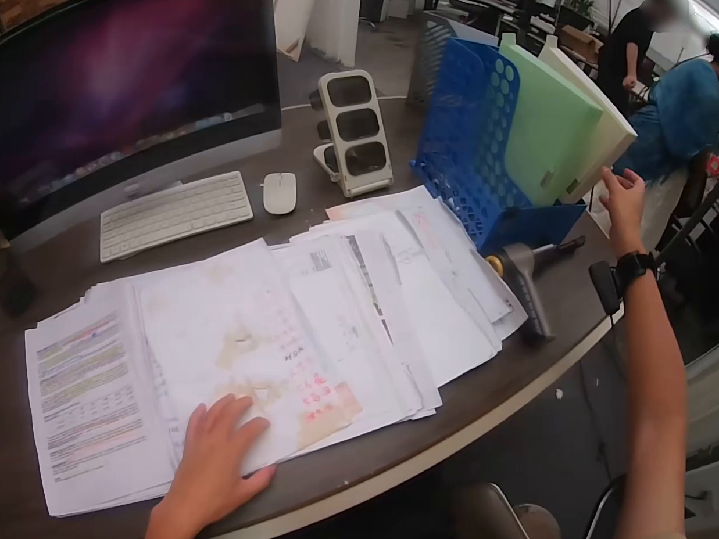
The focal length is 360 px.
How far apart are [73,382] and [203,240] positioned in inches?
12.18

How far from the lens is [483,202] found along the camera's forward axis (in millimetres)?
589

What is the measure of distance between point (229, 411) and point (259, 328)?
0.404 ft

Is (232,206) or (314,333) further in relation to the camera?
(232,206)

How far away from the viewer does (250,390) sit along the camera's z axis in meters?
0.410

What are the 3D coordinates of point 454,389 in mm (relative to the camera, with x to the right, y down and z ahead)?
(133, 158, 452)

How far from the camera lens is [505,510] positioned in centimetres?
47.3

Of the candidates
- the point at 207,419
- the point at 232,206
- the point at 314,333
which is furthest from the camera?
the point at 232,206

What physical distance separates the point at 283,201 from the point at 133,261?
0.916 ft

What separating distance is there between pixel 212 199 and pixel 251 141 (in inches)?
4.92

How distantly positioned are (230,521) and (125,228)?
20.34 inches

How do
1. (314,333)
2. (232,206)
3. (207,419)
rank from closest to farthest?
(207,419)
(314,333)
(232,206)

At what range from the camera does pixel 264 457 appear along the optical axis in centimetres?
35.7

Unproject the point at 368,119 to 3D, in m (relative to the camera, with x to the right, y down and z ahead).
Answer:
(0.024, -0.281, 0.627)

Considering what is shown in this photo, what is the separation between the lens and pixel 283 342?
1.494ft

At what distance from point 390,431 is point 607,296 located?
1.151ft

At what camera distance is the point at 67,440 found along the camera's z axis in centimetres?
30.5

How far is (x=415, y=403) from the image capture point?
42.9 centimetres

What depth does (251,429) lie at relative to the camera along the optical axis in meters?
0.356

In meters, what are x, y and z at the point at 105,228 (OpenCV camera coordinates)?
(-0.459, -0.092, 0.532)

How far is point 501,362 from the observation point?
1.628ft
